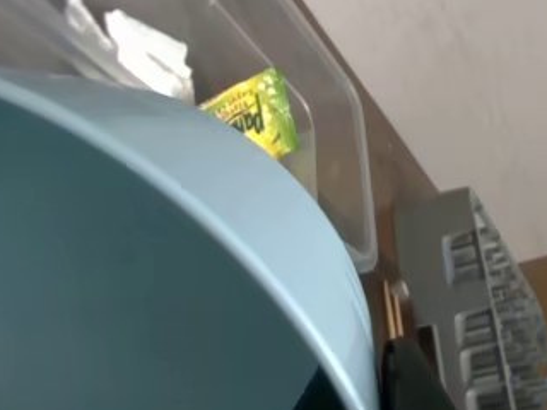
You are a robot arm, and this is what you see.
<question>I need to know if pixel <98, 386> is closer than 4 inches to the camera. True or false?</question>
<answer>False</answer>
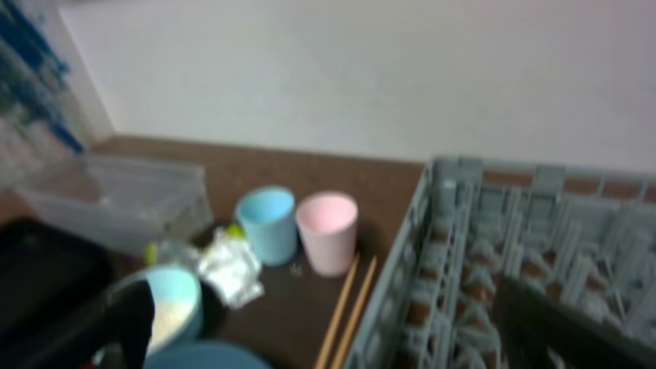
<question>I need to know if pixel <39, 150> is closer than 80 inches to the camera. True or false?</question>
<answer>True</answer>
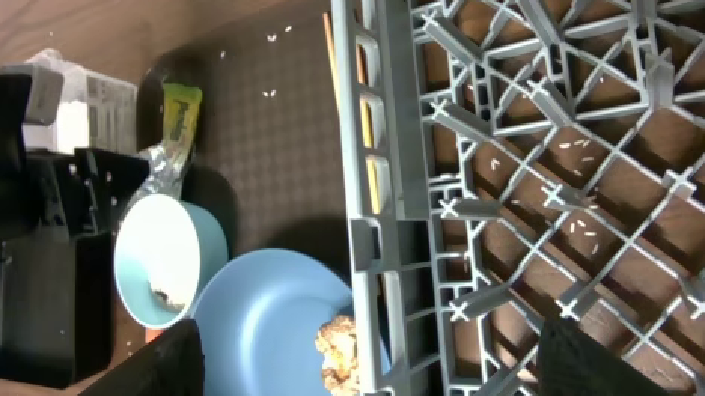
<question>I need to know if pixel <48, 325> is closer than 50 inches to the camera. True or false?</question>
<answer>True</answer>
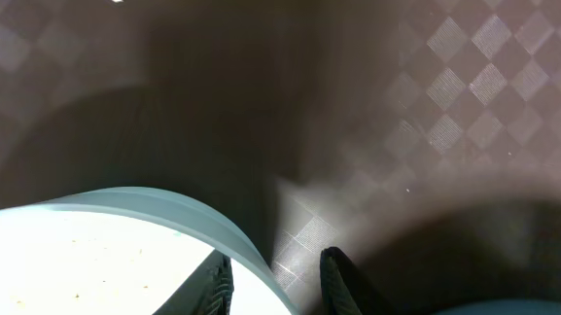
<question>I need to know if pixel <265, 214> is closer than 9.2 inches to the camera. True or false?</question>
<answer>True</answer>
